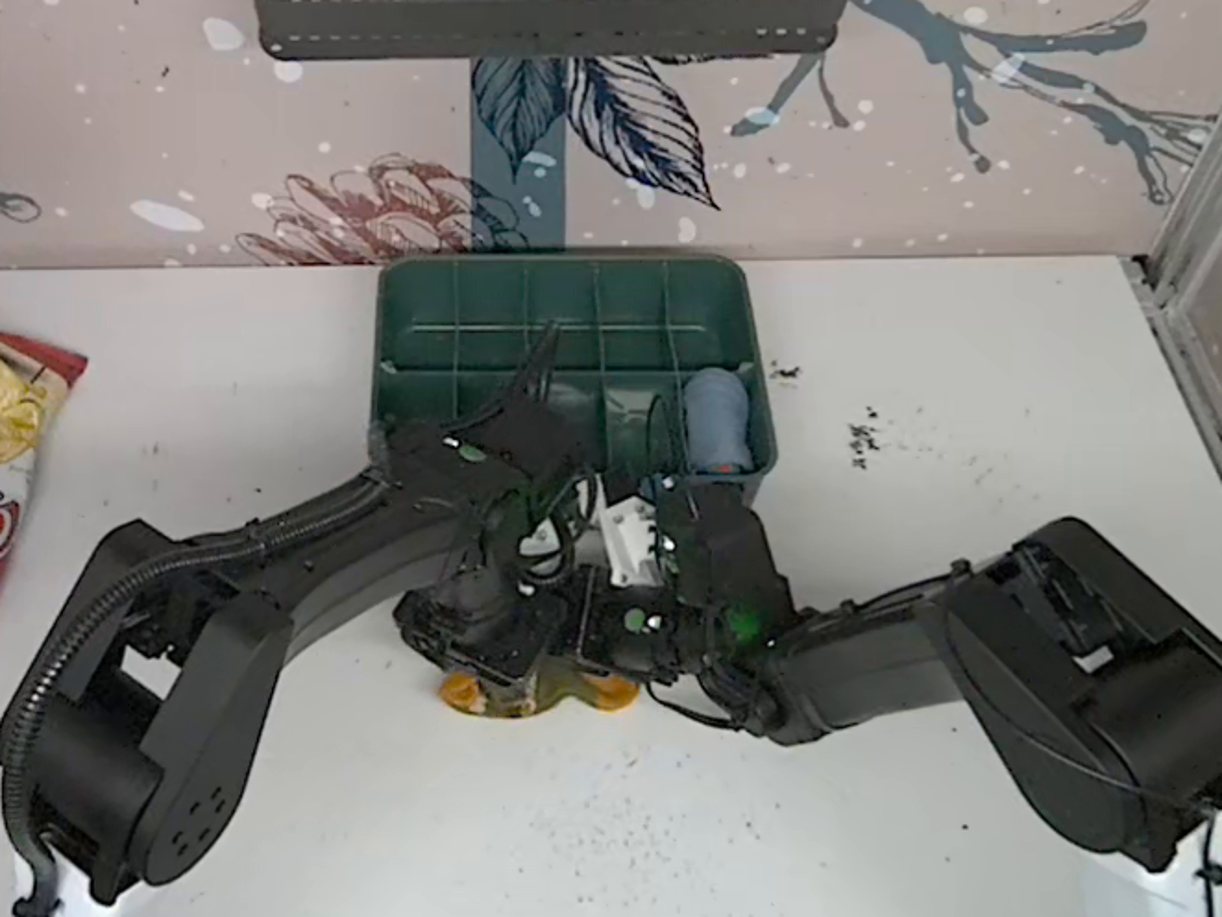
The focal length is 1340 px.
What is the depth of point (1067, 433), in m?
1.112
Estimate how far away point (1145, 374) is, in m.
1.158
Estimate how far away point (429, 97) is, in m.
1.138
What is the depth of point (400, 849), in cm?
89.0
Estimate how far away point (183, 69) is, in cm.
111.4
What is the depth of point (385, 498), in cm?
66.8
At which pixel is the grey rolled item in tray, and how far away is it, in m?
(716, 407), 1.040 m
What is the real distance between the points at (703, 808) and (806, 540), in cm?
25.8
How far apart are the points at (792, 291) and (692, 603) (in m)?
0.470
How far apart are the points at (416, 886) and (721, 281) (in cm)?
54.0
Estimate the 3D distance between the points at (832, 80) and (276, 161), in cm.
47.9
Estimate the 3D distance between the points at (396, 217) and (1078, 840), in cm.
81.7
